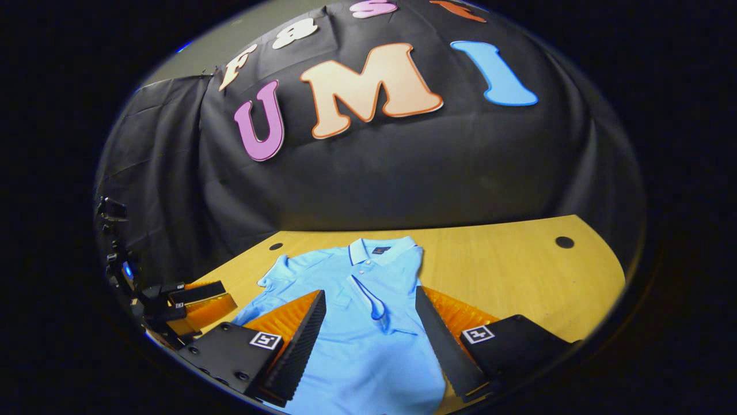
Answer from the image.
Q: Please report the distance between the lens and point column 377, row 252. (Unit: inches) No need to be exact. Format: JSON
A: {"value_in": 17}
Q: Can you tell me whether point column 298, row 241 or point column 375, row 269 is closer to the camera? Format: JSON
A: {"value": "point column 375, row 269"}
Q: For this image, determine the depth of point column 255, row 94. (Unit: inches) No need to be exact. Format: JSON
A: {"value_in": 17}
